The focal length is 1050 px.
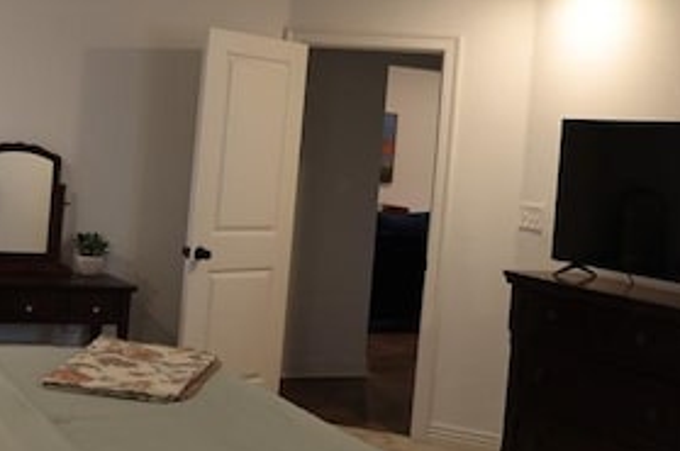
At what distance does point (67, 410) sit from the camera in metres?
2.68

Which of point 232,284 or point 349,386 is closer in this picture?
point 232,284

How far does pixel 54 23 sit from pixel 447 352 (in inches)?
98.7

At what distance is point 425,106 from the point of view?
32.9ft

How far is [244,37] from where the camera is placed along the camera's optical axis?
194 inches

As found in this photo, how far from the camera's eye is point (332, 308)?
21.7 feet

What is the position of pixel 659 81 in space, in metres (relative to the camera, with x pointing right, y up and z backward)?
(1.34, 0.62, -4.65)

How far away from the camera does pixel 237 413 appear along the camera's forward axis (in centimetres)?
283

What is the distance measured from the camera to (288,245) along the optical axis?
529 cm

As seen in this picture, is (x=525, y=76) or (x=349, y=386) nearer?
(x=525, y=76)

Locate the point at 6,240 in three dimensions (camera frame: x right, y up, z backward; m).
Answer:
(-1.54, -0.07, -4.72)

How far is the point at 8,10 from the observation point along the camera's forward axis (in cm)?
468

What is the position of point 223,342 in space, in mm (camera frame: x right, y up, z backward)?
(-565, -558, -5066)

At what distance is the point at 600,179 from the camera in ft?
14.8

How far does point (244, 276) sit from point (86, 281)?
82cm

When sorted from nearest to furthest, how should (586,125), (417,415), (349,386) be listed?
1. (586,125)
2. (417,415)
3. (349,386)

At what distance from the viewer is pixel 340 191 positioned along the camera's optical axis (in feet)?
21.5

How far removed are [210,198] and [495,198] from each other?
142 cm

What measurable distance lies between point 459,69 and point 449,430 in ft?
5.85

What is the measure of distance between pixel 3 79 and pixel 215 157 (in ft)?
3.48

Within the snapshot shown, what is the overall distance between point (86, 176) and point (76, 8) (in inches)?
32.1

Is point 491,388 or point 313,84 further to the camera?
point 313,84

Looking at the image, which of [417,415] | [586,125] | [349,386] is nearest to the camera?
[586,125]
